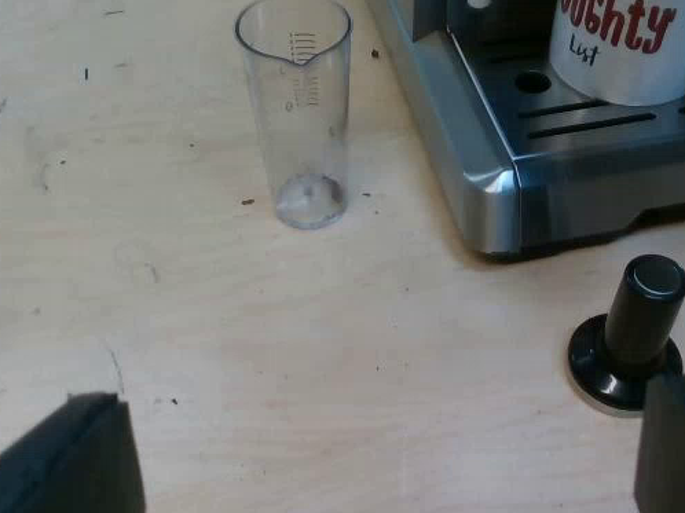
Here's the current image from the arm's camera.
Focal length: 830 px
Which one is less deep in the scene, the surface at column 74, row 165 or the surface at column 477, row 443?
The surface at column 477, row 443 is nearer.
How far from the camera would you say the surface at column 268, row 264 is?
Roughly 429 mm from the viewpoint.
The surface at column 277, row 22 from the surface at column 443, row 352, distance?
About 172 mm, straight-line.
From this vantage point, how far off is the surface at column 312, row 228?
Roughly 442 mm.
